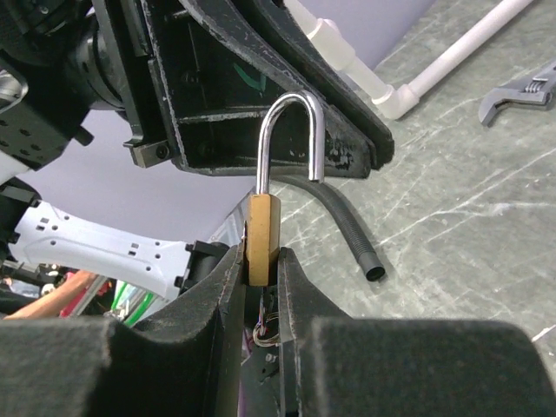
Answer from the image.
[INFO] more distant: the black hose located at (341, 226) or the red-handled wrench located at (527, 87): The black hose
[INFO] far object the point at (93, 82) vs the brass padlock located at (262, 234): The point at (93, 82)
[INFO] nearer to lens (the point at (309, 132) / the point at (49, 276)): The point at (309, 132)
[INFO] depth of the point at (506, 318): 0.315 metres
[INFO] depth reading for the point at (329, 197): 0.543 metres
